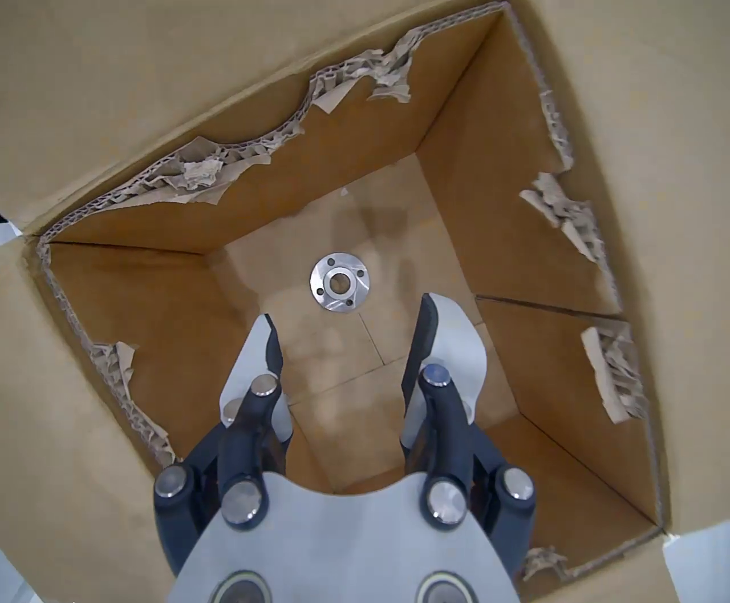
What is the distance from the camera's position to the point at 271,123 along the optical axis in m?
0.12

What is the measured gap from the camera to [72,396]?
0.12m

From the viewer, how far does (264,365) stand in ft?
0.31

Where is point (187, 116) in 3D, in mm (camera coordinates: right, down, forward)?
(-66, -73, 103)

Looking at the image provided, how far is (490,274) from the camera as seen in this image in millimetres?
227

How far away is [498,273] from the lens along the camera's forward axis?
216 mm

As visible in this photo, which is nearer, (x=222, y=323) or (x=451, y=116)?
(x=451, y=116)

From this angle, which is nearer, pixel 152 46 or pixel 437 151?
pixel 152 46

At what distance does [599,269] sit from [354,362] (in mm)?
216

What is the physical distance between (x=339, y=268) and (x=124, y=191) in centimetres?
17.0

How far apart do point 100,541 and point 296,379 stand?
18.0 cm

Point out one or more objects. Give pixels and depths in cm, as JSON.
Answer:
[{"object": "flange", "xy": [340, 284], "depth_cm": 27.3}, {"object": "box walls", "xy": [142, 297], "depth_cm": 16.8}]

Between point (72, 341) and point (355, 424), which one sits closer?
point (72, 341)

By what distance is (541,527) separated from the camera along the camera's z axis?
0.18m

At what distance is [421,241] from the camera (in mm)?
269

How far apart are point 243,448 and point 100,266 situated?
0.15 m

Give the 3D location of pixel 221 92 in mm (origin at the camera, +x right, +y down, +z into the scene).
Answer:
(-52, -81, 101)

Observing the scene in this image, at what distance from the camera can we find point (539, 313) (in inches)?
7.36
